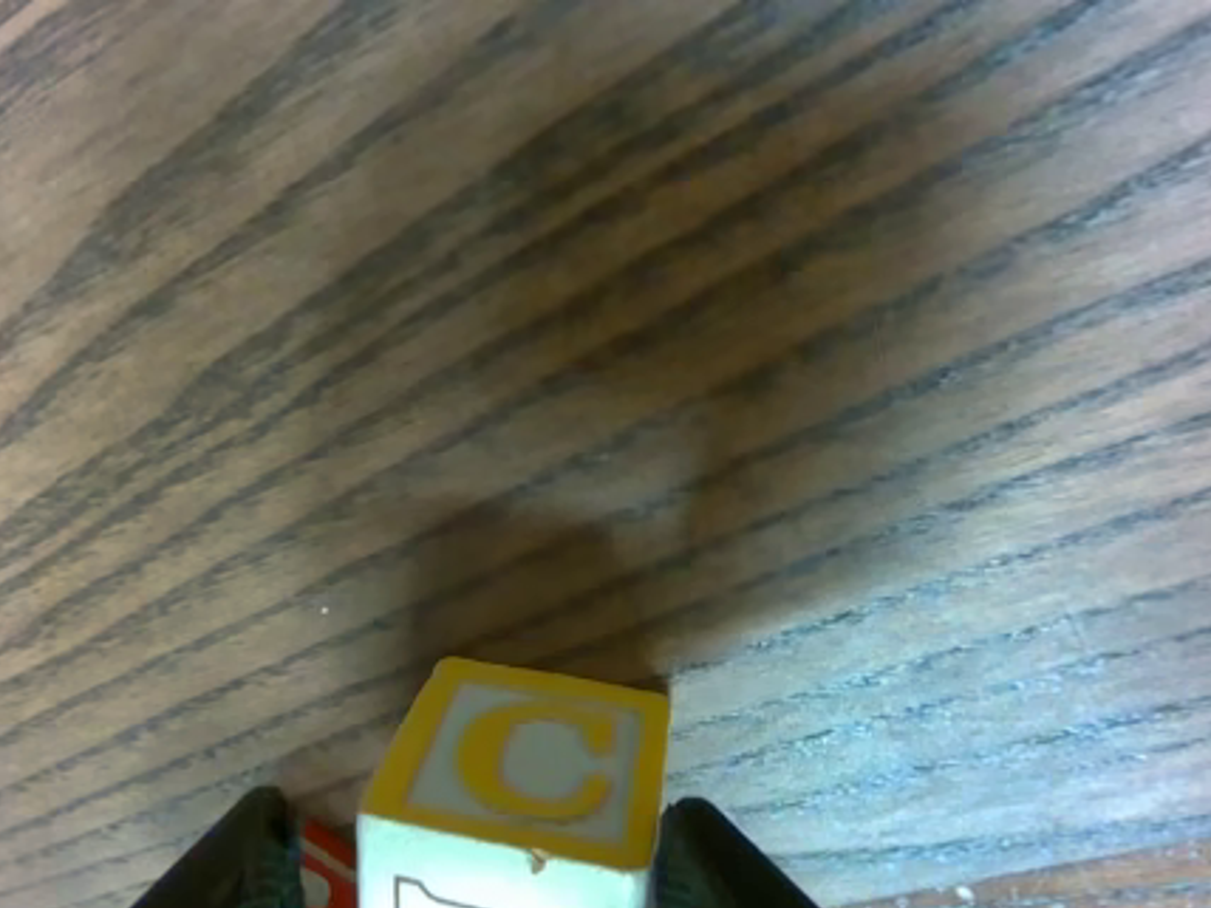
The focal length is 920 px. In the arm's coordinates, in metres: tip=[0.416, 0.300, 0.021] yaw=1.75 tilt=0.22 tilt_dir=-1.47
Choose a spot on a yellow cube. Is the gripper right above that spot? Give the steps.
Yellow cube: pixel (513, 796)
Where the gripper would land: (498, 842)
Error right in the picture ≈ 0.001 m
Error up in the picture ≈ 0.006 m
Picture right, in the arm's axes = (cos(yaw), sin(yaw)) = (cos(1.75), sin(1.75)) = (-0.178, 0.984)
Picture up, in the arm's axes = (-sin(yaw), cos(yaw)) = (-0.984, -0.178)
Move = error right * picture right + error up * picture up = 0.001 * (-0.178, 0.984) + 0.006 * (-0.984, -0.178) = (-0.006, 0.000) m
Goal = tip + move = (0.416, 0.300) + (-0.006, 0.000) = (0.410, 0.300) m
Distance to move = sqrt((-0.006)^2 + 0.000^2) = 0.006 m
Lined up (within 0.02 m)? 0.006 < 0.02, so yes
